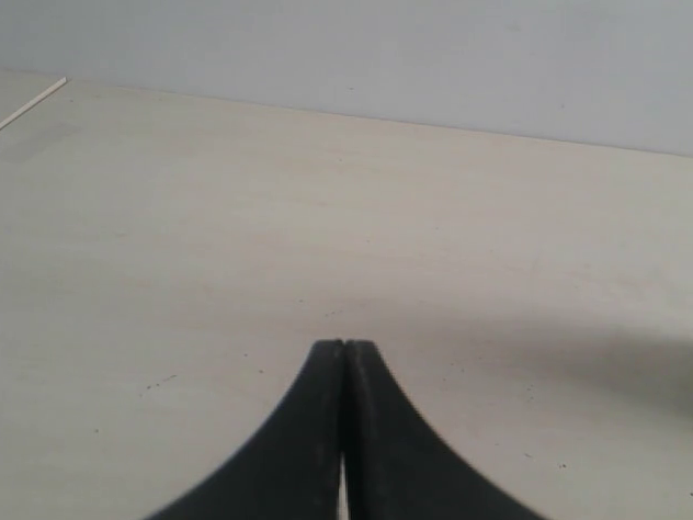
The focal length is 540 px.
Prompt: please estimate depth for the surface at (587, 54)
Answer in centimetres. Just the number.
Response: 60.3

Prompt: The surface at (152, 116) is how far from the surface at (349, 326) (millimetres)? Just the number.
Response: 380

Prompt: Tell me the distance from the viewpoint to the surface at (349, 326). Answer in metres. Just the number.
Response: 0.377

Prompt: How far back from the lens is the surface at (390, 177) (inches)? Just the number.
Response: 21.7

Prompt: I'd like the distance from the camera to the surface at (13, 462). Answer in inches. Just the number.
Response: 11.0

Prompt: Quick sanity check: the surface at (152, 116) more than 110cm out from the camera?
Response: no

